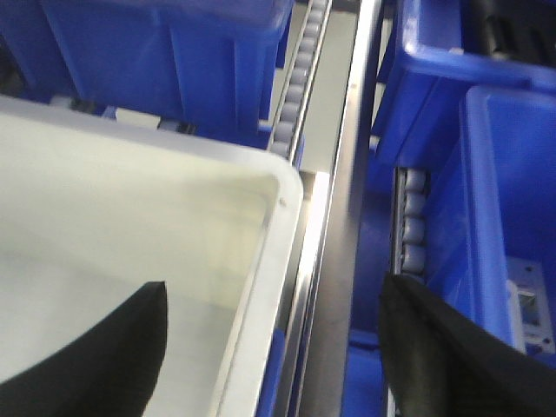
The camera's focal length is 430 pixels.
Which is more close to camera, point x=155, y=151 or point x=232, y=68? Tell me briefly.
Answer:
The closer one is point x=155, y=151.
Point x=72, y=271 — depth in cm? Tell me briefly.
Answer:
About 42.7 cm.
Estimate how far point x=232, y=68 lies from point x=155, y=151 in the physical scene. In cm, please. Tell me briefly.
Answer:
Approximately 24.0 cm.
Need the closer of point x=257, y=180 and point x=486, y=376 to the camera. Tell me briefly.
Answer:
point x=486, y=376
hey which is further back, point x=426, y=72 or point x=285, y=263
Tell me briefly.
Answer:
It would be point x=426, y=72.
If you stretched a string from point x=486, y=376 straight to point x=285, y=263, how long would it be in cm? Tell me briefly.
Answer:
My estimate is 13.7 cm.
